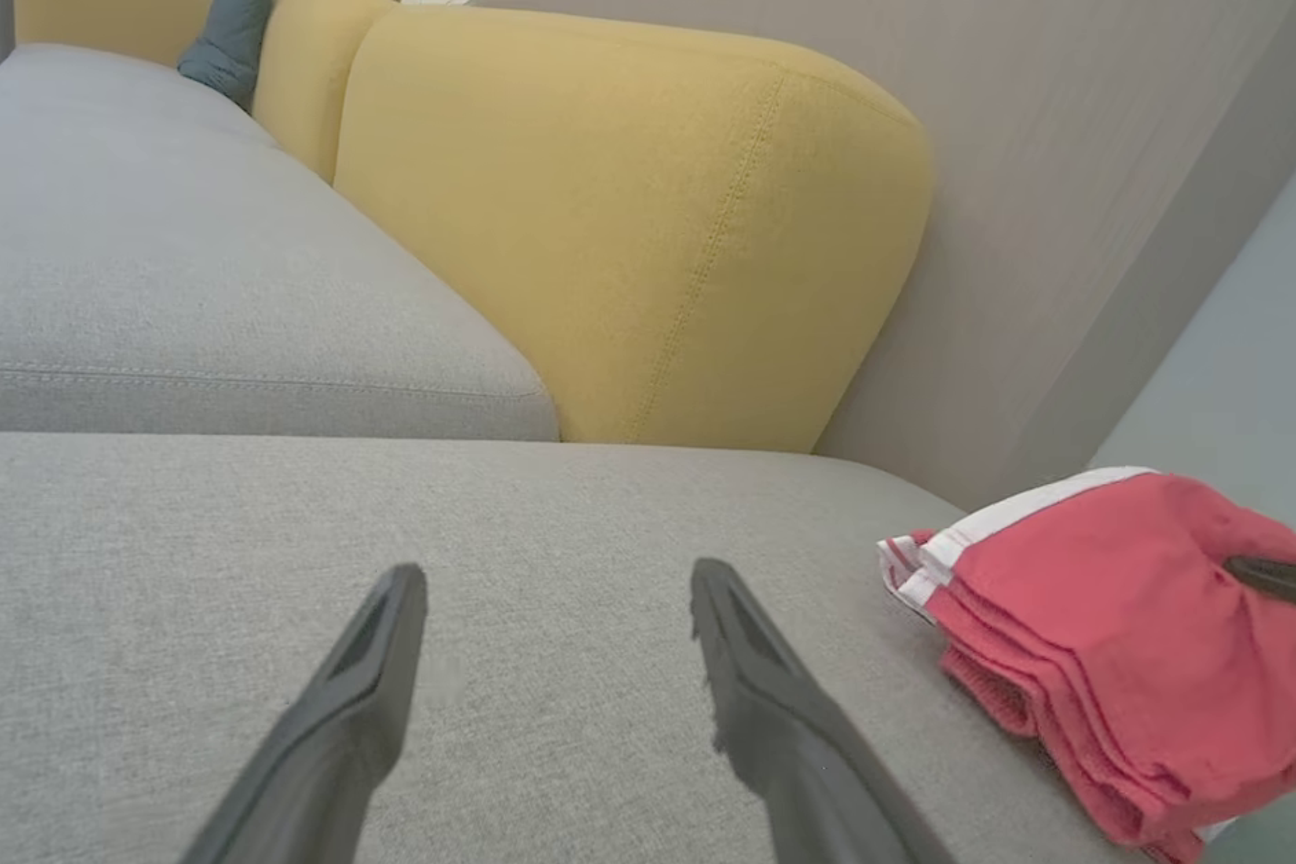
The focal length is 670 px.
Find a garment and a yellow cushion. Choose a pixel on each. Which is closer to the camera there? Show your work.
Garment: at (1197, 699), depth ≈ 25.7 cm
Yellow cushion: at (654, 183), depth ≈ 59.7 cm
Depths: 25.7 < 59.7
Answer: garment
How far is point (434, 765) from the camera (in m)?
0.196
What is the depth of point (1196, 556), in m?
0.281
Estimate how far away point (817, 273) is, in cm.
61.9
